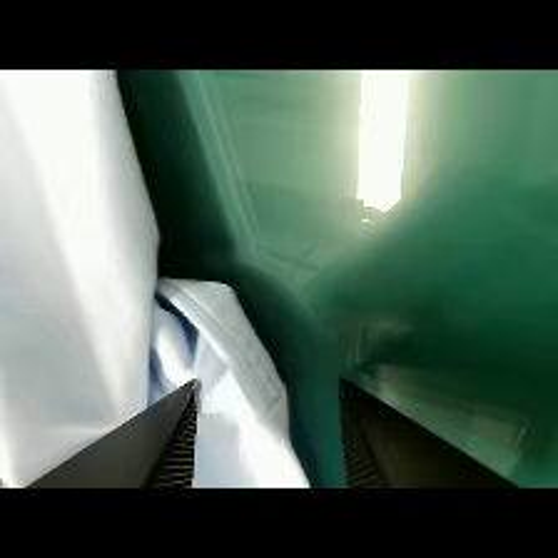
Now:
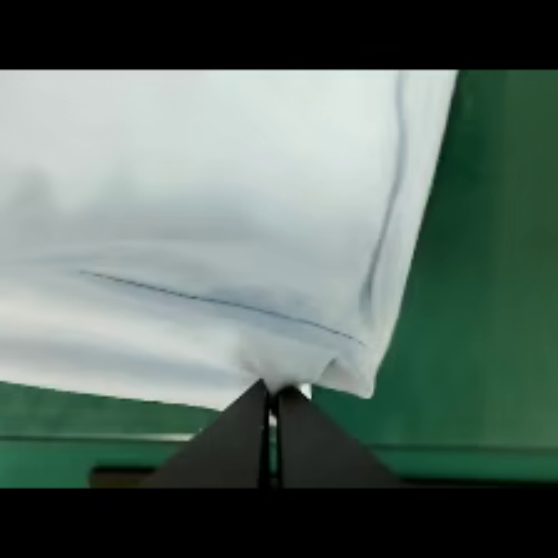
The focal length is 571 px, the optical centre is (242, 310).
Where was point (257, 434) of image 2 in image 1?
on the gripper
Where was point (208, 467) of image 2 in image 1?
on the gripper
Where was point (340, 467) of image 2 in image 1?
on the gripper
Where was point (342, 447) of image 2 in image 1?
on the gripper
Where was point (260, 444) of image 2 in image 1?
on the gripper
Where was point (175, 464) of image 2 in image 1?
on the gripper
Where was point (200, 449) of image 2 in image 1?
on the gripper
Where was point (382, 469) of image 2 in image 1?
on the gripper
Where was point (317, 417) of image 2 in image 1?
on the gripper
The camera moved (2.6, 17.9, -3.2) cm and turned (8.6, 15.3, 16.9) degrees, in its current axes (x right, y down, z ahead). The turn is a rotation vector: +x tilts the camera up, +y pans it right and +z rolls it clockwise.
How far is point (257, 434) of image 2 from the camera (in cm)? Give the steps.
Same point in image 1: it moves with the camera, so can't triangulate
Depth by eye ≈ 12.6 cm
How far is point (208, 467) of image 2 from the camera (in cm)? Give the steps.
Same point in image 1: it moves with the camera, so can't triangulate
Depth by eye ≈ 11.1 cm
